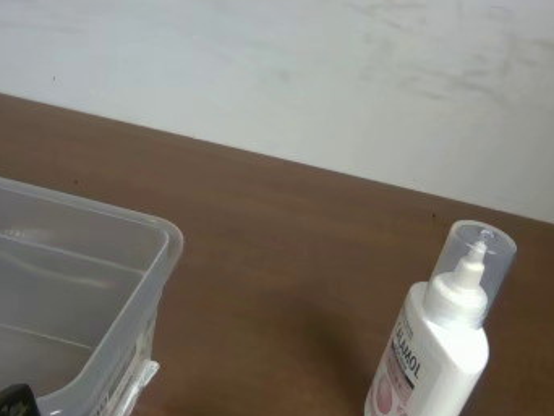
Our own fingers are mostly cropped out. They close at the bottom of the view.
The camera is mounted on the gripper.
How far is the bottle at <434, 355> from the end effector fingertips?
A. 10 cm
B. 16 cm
B. 16 cm
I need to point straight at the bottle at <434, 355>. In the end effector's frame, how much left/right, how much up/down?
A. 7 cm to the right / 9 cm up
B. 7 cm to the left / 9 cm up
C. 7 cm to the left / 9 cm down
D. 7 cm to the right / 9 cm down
D. 7 cm to the right / 9 cm down
